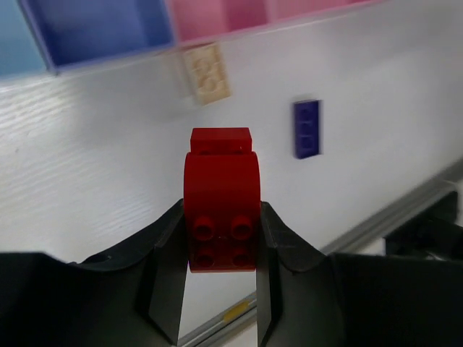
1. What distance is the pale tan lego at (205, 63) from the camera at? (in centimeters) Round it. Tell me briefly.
I'd estimate 24 centimetres.
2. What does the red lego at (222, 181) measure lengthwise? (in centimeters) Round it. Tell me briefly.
My estimate is 7 centimetres.
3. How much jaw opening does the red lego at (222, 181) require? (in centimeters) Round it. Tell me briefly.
I'd estimate 3 centimetres.
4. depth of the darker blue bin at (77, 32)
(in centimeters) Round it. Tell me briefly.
That's 21 centimetres.
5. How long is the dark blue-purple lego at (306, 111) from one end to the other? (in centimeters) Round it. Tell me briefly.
around 6 centimetres
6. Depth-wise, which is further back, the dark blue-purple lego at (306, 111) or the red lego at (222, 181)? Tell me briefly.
The dark blue-purple lego is further away.
